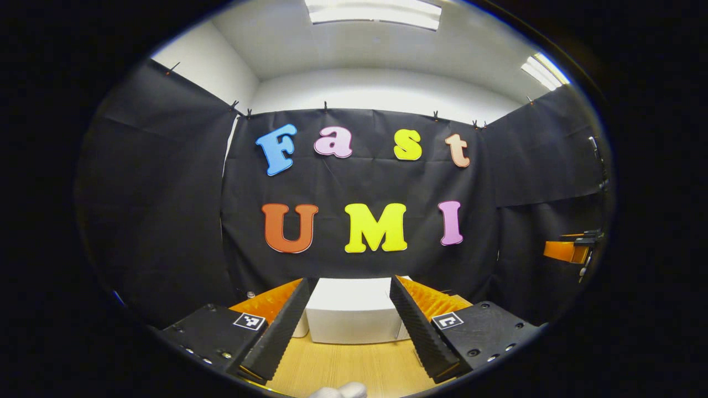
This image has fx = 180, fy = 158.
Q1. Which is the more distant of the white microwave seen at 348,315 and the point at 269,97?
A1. the point at 269,97

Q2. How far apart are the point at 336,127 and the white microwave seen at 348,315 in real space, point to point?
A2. approx. 102.5 centimetres

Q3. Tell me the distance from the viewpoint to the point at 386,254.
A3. approx. 87.6 centimetres

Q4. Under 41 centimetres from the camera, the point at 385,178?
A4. no

